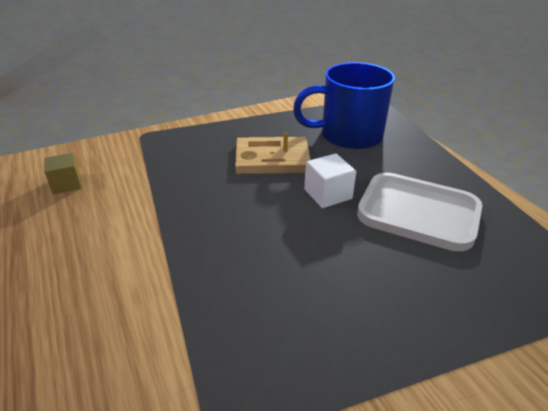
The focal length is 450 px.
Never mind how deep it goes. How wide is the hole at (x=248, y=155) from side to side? 2.0 centimeters.
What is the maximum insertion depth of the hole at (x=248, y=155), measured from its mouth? 0.6 centimeters.
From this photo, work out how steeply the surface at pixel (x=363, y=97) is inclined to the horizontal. 90 degrees.
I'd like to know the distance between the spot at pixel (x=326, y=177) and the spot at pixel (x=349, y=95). 13.2 centimeters.
